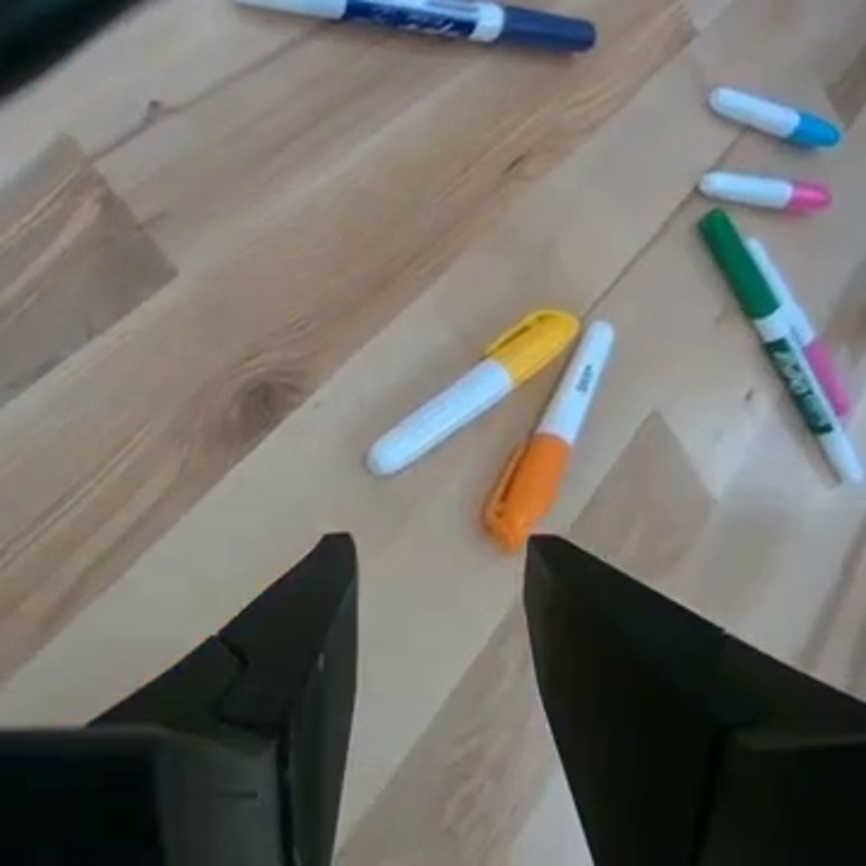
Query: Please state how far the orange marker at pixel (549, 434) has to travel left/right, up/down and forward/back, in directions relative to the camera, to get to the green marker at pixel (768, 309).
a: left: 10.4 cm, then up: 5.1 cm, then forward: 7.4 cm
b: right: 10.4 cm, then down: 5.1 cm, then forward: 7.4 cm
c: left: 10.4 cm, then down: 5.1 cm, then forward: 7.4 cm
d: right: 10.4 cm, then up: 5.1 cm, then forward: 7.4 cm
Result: d: right: 10.4 cm, then up: 5.1 cm, then forward: 7.4 cm
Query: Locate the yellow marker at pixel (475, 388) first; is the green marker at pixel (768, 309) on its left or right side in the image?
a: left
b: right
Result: b: right
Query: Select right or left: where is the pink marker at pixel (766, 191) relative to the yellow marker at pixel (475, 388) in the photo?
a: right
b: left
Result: a: right
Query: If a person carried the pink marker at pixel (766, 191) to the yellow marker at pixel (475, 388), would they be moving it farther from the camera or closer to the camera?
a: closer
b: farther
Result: a: closer
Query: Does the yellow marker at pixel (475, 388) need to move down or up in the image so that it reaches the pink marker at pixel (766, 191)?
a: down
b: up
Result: b: up
